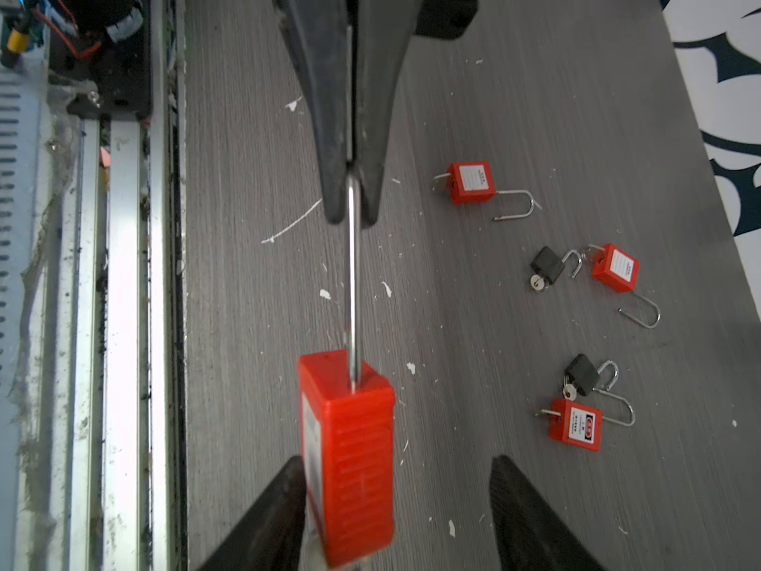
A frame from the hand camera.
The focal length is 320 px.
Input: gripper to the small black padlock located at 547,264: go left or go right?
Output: Looks like right.
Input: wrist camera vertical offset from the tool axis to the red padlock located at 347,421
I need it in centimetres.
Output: You need 2.3 centimeters up.
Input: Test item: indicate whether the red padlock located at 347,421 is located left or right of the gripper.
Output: Left.
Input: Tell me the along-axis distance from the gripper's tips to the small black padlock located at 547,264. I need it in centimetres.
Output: Looks like 27.0 centimeters.
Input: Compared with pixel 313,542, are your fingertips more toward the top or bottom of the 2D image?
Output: The fingertips are nearer the top of the 2D image than pixel 313,542.
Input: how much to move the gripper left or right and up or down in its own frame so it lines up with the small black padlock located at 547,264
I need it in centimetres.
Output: Shift 16.9 centimeters right and 5.3 centimeters down.
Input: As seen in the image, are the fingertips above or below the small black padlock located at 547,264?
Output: In the image, the fingertips are below the small black padlock located at 547,264.
